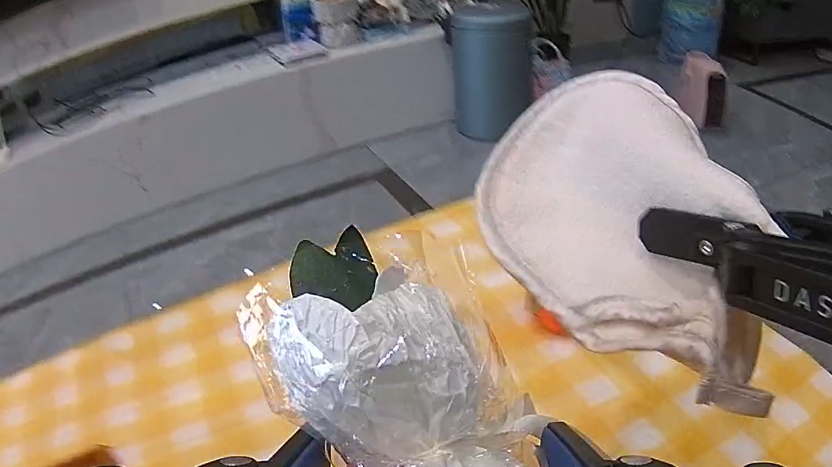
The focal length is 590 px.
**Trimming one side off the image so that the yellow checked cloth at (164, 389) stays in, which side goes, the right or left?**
right

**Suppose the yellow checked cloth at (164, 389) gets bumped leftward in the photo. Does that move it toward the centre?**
no

